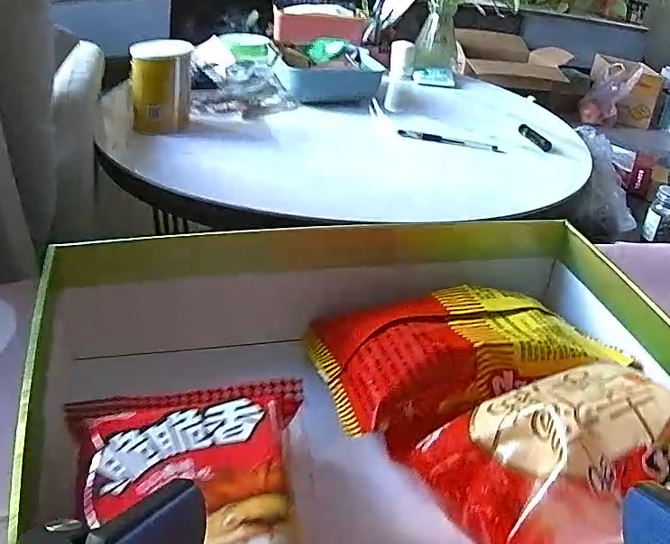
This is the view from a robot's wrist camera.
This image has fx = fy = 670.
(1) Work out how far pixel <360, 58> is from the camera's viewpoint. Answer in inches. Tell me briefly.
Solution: From the viewpoint of this photo, pixel <360, 58> is 43.0 in away.
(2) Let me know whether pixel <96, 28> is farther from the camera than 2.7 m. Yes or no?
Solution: No
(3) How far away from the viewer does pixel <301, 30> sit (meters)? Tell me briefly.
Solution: Along the camera's viewing axis, pixel <301, 30> is 1.164 m out.
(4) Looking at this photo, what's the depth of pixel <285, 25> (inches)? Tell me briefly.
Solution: Pixel <285, 25> lies at roughly 46.0 in from the camera.
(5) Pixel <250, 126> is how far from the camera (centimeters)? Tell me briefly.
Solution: Pixel <250, 126> appears at a camera distance of 91.4 cm.
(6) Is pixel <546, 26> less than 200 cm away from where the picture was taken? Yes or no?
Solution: No
